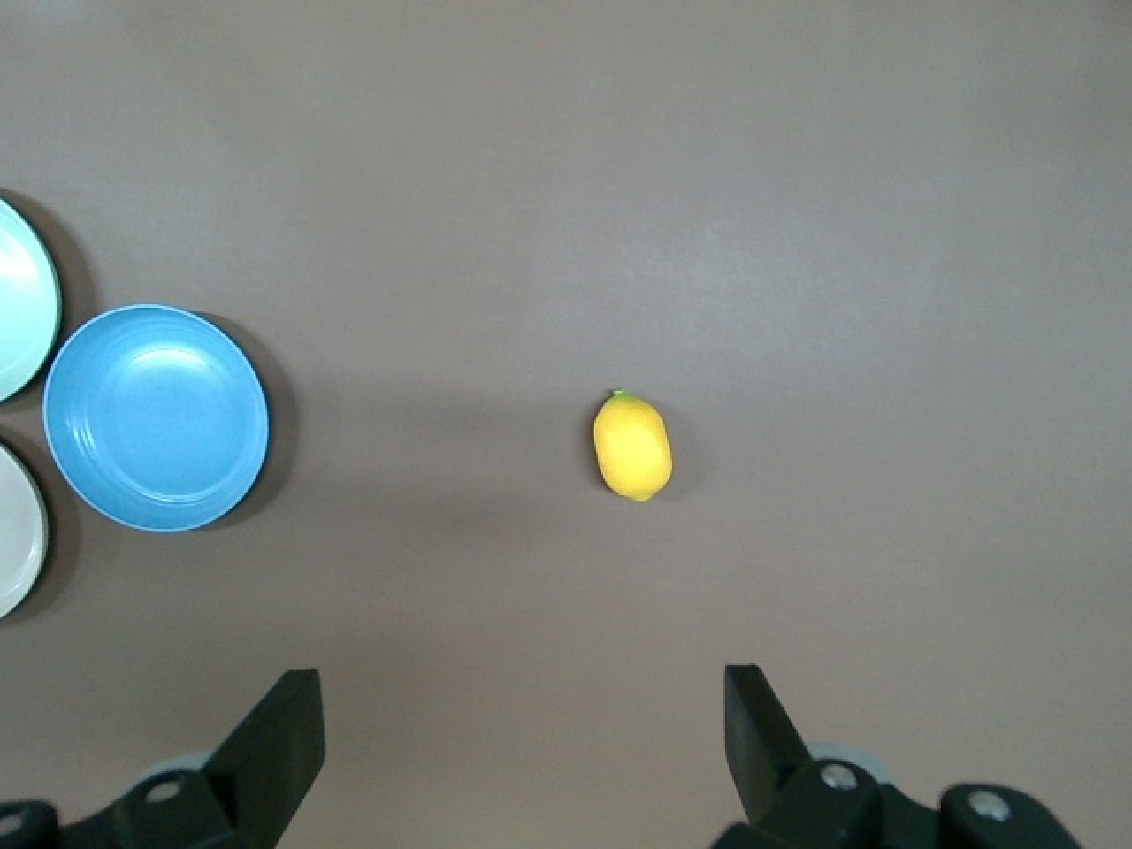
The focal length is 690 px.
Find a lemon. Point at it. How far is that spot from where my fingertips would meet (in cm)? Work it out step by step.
Where the fingertips would meet: at (525, 676), depth ≈ 16.4 cm
Lemon: at (630, 441), depth ≈ 53.2 cm
Ahead = object depth - fingertip depth = 53.2 - 16.4 = 36.8 cm
Right of the fingertips ≈ 5.7 cm
Down from the fingertips ≈ -4.9 cm
Straight-line distance = √(ahead² + right² + down²) = √(36.8² + 5.7² + (-4.9)²) = 37.6 cm
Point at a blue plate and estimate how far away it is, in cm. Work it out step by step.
Pixel: (154, 405)
Edges: (156, 305), (156, 531)
Apparent size = 531 - 305 = 226 px
True size ≈ 19.6 cm
Depth = focal length · true size / apparent size = 690 · 19.6 / 226 = 59.8 cm
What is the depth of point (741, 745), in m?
0.134
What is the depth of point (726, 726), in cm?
14.9
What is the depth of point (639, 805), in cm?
63.3
